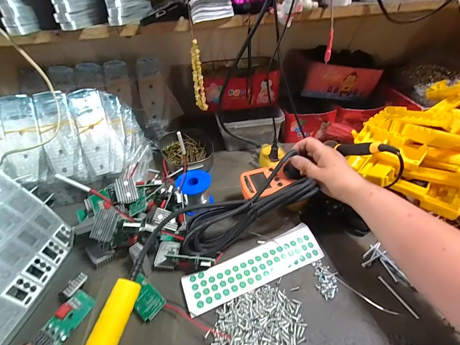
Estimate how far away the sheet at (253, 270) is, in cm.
36.6
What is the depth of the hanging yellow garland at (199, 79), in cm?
43.3
